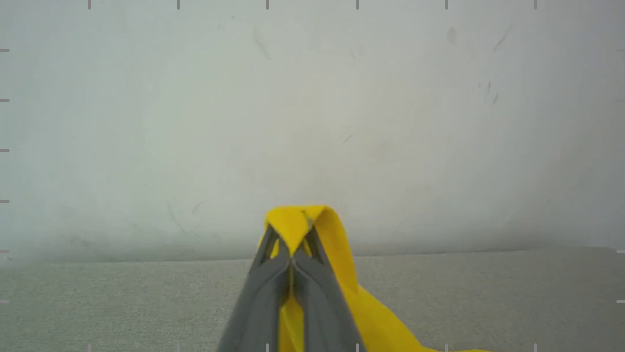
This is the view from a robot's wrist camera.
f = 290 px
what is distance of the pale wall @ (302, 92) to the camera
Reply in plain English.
The pale wall @ (302, 92) is at a depth of 334 mm.
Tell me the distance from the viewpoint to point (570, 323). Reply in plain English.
In this image, the depth of point (570, 323) is roughly 359 mm.
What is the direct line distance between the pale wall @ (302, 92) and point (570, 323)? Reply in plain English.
The actual distance between the pale wall @ (302, 92) and point (570, 323) is close to 441 mm.
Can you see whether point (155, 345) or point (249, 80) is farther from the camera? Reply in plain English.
Of point (155, 345) and point (249, 80), the more distant from the viewpoint is point (249, 80).
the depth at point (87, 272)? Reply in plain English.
The range from the camera to point (87, 272) is 312 mm.
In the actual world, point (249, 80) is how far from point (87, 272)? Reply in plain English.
Measured in 3D, the distance from point (249, 80) to point (87, 272) is 285 mm.
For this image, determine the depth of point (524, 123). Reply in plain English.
The distance between the lens and point (524, 123) is 390 mm.
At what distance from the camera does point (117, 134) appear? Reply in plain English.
The distance between the lens and point (117, 134) is 344 mm.
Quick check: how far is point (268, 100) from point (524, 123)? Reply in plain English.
In the real scene, point (268, 100) and point (524, 123) are separated by 339 mm, point to point.
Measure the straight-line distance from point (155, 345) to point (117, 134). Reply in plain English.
distance from point (155, 345) to point (117, 134) is roughly 245 mm
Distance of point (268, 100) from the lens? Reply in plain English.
The range from the camera to point (268, 100) is 336 mm.
